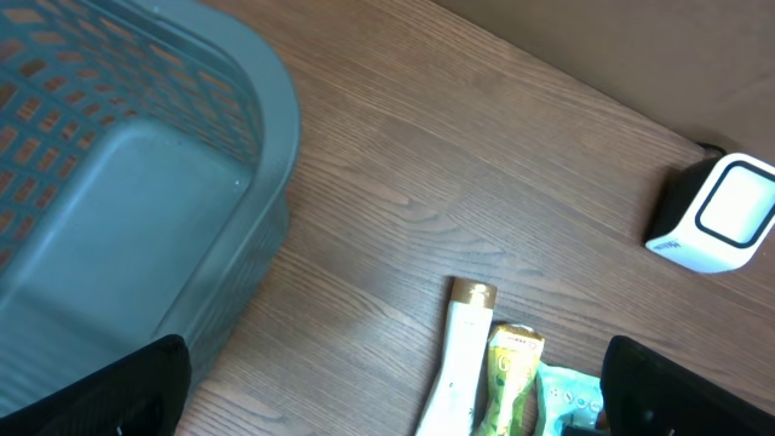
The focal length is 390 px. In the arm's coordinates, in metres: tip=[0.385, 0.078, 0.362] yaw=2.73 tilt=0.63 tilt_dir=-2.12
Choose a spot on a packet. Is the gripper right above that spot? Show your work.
Packet: pixel (515, 346)
Spot straight below the gripper: (355, 300)
Error right in the picture: about 0.169 m
Error up in the picture: about -0.045 m
Picture right, in the arm's axes = (cos(yaw), sin(yaw)) = (cos(2.73), sin(2.73)) = (-0.916, 0.400)
Picture up, in the arm's axes = (-sin(yaw), cos(yaw)) = (-0.400, -0.916)
Move = error right * picture right + error up * picture up = 0.169 * (-0.916, 0.400) + (-0.045) * (-0.400, -0.916) = (-0.137, 0.109) m
Target = tip + move = (0.385, 0.078) + (-0.137, 0.109) = (0.248, 0.187) m
Distance to move = sqrt((-0.137)^2 + 0.109^2) = 0.175 m
Lined up (within 0.02 m)? 0.175 >= 0.02, so no
